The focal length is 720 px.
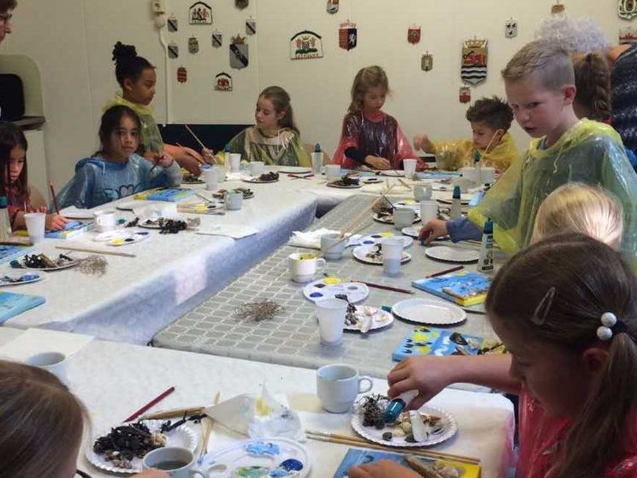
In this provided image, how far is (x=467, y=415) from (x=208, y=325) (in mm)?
776

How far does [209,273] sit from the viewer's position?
99.1 inches

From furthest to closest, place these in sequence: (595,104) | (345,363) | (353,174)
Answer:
1. (353,174)
2. (595,104)
3. (345,363)

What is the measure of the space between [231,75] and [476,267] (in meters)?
3.89

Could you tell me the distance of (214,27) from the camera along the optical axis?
228 inches

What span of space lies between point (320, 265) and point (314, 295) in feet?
1.03

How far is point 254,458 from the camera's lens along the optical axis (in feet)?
4.01

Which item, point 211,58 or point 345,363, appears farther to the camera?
point 211,58

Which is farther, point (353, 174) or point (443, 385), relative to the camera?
point (353, 174)

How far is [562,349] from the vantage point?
1039 millimetres

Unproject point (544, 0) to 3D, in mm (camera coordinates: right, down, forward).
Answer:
(1581, -1667, 5064)

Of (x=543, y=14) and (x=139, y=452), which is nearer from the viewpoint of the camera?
(x=139, y=452)

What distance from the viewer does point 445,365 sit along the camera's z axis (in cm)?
141

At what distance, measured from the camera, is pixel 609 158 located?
2080 mm

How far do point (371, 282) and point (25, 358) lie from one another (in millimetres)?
1064

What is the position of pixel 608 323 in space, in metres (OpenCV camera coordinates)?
(0.39, 0.11, 0.99)

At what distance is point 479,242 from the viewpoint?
2737mm

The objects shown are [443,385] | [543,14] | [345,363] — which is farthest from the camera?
[543,14]

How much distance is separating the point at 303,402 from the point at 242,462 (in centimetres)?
23

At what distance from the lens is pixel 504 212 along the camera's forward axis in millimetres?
2615

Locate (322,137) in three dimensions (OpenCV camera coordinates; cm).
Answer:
(3, -82, 578)

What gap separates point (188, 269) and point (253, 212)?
2.70ft

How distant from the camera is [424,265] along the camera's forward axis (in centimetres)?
243
